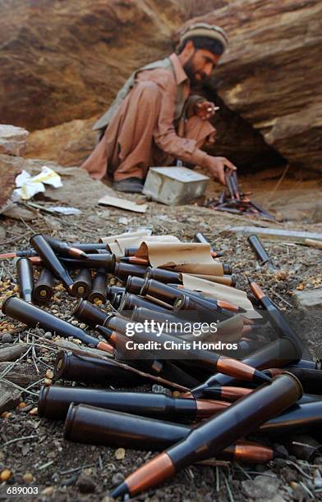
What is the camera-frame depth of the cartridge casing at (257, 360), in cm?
37.8
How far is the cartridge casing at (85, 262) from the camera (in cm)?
56.5
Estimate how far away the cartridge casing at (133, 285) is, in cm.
48.2
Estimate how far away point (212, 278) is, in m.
0.55
